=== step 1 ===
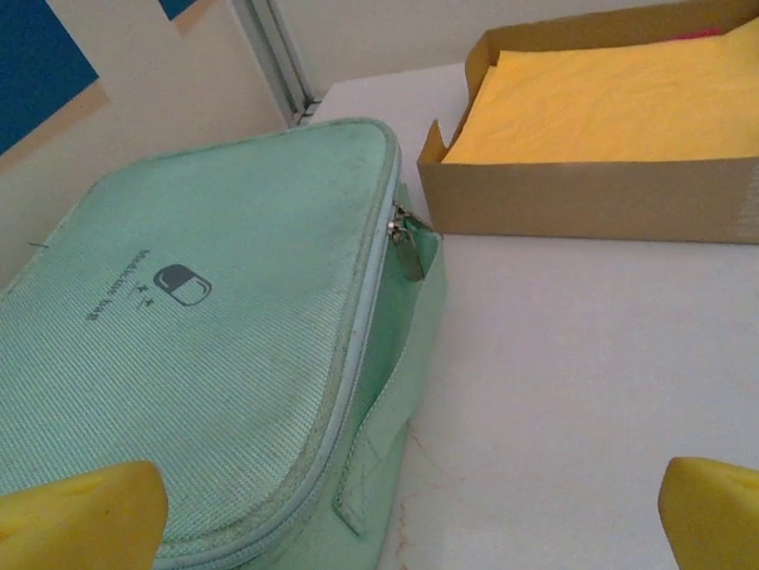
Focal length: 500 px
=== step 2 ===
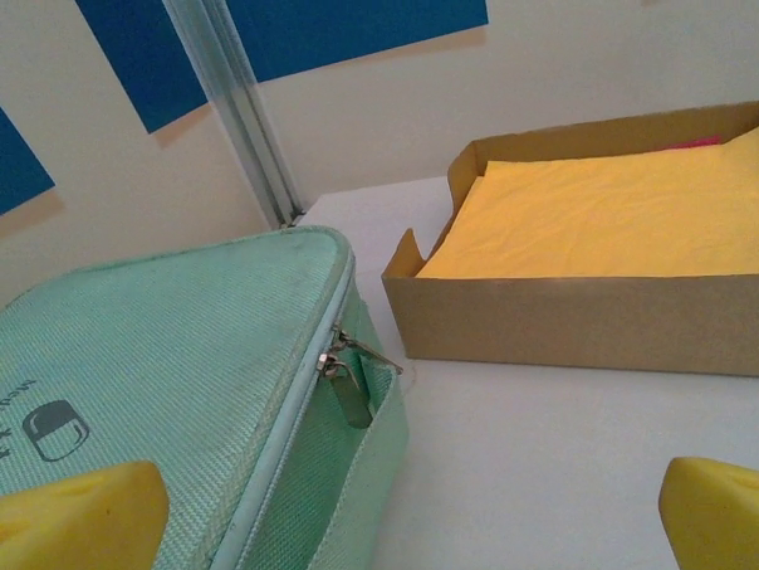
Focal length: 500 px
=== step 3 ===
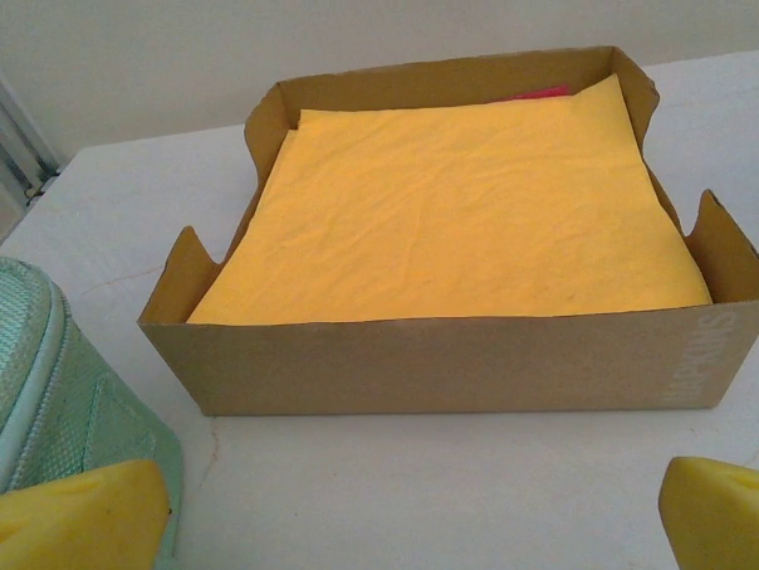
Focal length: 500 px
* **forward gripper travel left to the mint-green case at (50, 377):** 32 mm.
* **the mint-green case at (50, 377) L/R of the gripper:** Left.
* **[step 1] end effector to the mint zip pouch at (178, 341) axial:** 113 mm.
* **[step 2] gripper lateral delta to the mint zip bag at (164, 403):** Left 88 mm.
